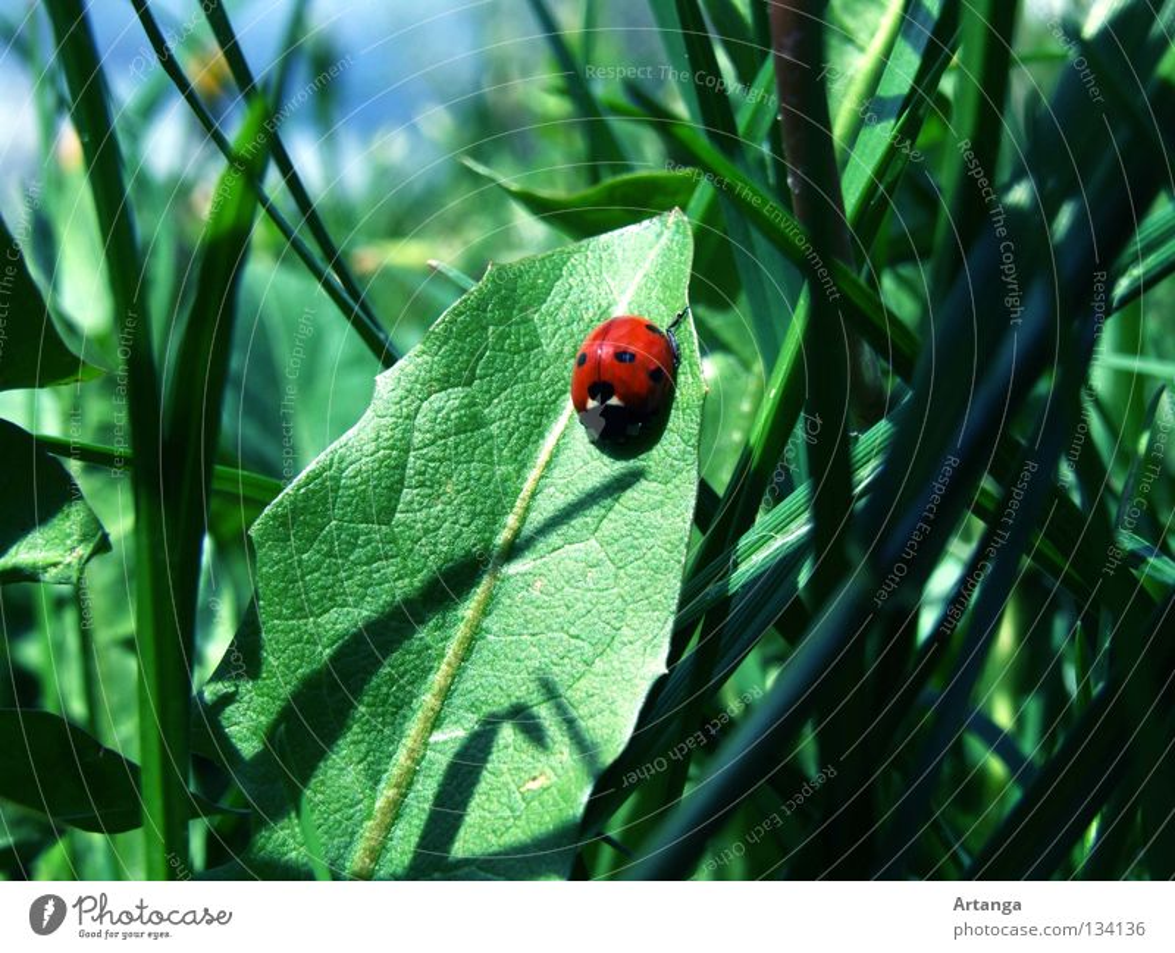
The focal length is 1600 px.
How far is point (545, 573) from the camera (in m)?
0.088
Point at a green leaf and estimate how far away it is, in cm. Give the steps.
Pixel: (469, 589)
Opposite edges: (340, 871), (639, 225)
Apparent size = √((639 - 340)² + (871 - 225)²) = 712 px
Physical size ≈ 3.9 cm
Depth = focal length × physical size / apparent size = 1600 × 3.9 / 712 = 8.8 cm
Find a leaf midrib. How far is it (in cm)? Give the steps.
Pixel: (464, 638)
Opposite edges: (354, 875), (667, 228)
Apparent size = √((667 - 354)² + (875 - 228)²) = 719 px
Physical size ≈ 3.9 cm
Depth = focal length × physical size / apparent size = 1600 × 3.9 / 719 = 8.7 cm
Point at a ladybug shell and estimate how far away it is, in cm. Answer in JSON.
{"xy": [623, 376], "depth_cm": 8.5}
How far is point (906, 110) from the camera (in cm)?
9.9
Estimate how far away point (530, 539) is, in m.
0.088
